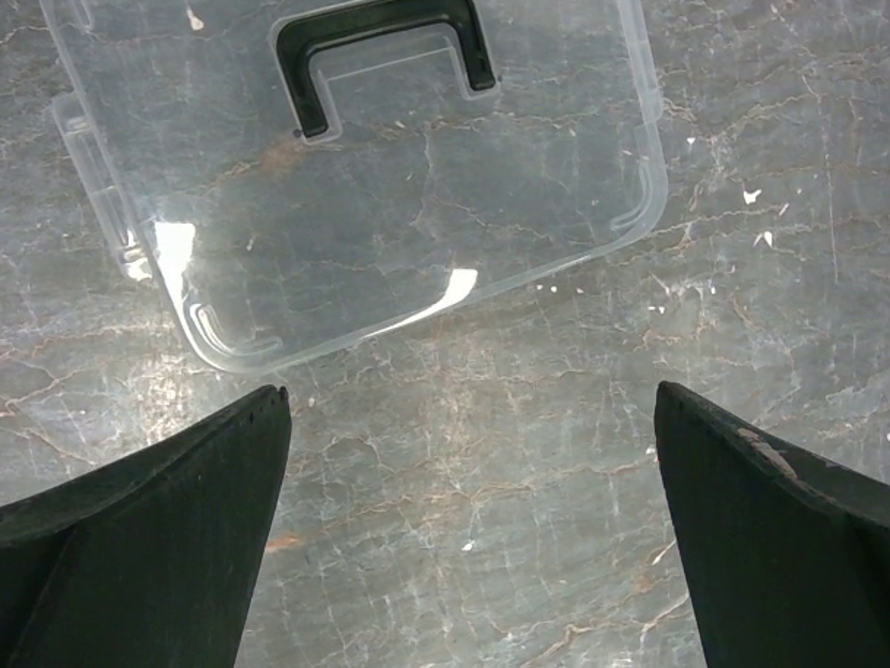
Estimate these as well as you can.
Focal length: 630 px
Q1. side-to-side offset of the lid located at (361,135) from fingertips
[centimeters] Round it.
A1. Left 5 centimeters.

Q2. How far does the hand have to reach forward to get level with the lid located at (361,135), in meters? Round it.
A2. About 0.15 meters.

